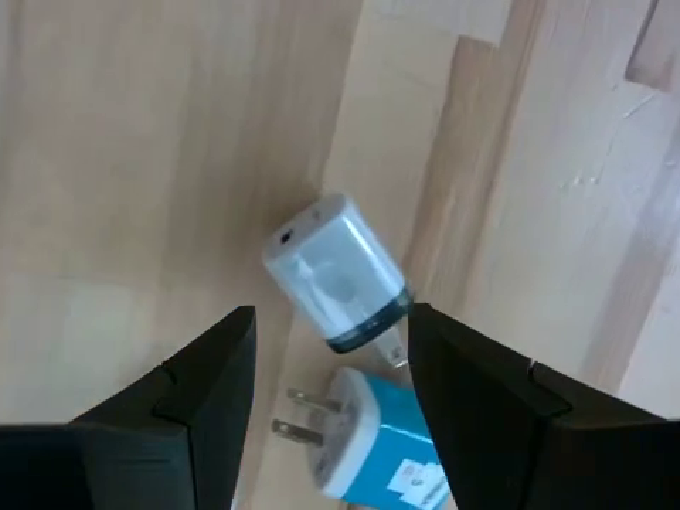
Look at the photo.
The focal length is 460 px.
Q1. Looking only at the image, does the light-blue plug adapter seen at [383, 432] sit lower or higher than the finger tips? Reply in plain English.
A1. In the image, the light-blue plug adapter seen at [383, 432] appears lower than the finger tips.

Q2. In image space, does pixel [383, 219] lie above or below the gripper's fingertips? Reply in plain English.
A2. Pixel [383, 219] appears above the gripper's fingertips in the 2D image.

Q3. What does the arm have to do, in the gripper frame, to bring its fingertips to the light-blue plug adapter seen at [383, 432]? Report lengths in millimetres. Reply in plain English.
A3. The TCP reaches the light-blue plug adapter seen at [383, 432] after a tool-frame translation of 13 millimetres right, 38 millimetres down and 8 millimetres forward.

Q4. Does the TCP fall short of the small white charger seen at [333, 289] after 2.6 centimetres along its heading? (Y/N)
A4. N

